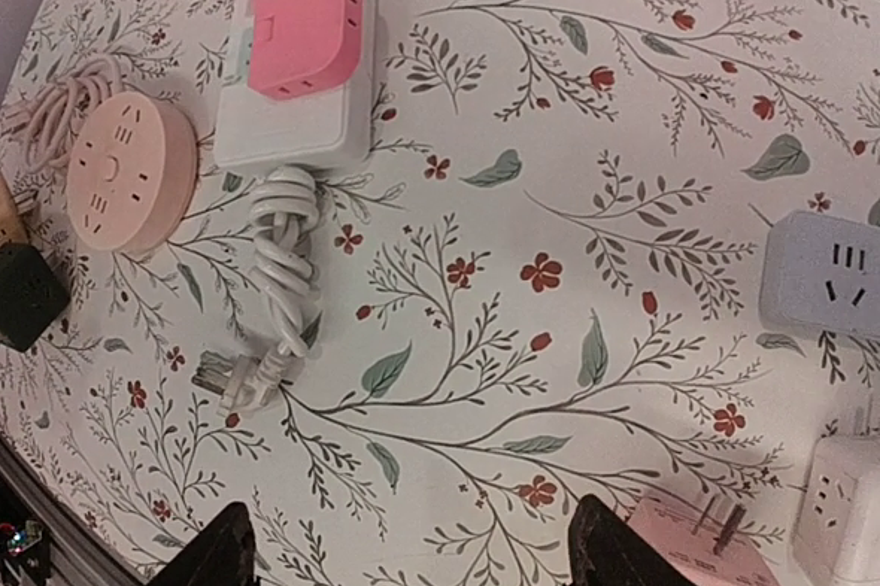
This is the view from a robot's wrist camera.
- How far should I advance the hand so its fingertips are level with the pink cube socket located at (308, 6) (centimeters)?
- About 17.5 cm along the axis.
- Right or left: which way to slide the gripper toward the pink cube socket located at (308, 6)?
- Left, I think.
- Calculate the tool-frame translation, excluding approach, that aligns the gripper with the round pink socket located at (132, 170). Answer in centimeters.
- It's 16.1 cm to the left and 2.6 cm up.
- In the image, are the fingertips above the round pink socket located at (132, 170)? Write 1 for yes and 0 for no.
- 0.
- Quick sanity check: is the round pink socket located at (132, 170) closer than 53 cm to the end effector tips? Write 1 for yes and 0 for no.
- 1
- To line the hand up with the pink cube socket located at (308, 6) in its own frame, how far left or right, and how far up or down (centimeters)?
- The alignment correction needed for the pink cube socket located at (308, 6) in the gripper's own frame is 4.4 cm to the left and 10.7 cm up.
